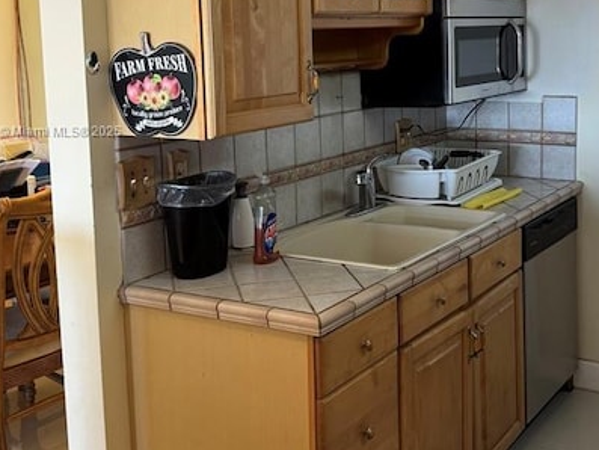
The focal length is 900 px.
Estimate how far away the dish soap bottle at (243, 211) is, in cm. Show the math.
Edges: (242, 179), (242, 250)
True size ≈ 20.9 cm
Apparent size = 250 − 179 = 71 px
Distance from the camera = focal length × true size / apparent size = 900 × 20.9 / 71 = 264.9 cm
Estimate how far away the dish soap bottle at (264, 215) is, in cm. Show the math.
Edges: (263, 176), (266, 264)
True size ≈ 25.1 cm
Apparent size = √((266 − 263)² + (264 − 176)²) = 88 px
Distance from the camera = focal length × true size / apparent size = 900 × 25.1 / 88 = 256.7 cm
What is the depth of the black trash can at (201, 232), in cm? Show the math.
Edges: (197, 173), (197, 279)
True size ≈ 28.4 cm
Apparent size = 279 − 173 = 106 px
Distance from the camera = focal length × true size / apparent size = 900 × 28.4 / 106 = 241.1 cm
